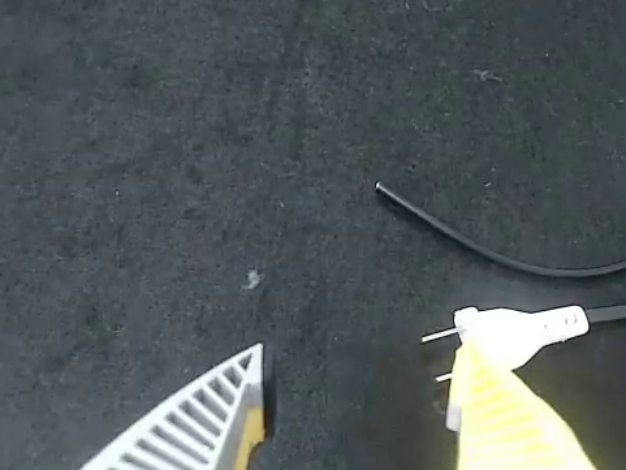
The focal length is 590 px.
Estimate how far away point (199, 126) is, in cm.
20.9
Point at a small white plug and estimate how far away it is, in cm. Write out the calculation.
Pixel: (509, 336)
Endpoints: (461, 338), (572, 337)
Size in the image = √((572 − 461)² + (338 − 337)²) = 111 px
Actual size ≈ 3.6 cm
Depth = focal length × actual size / size in the image = 590 × 3.6 / 111 = 19.1 cm
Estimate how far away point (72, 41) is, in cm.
21.8
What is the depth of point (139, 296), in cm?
19.2
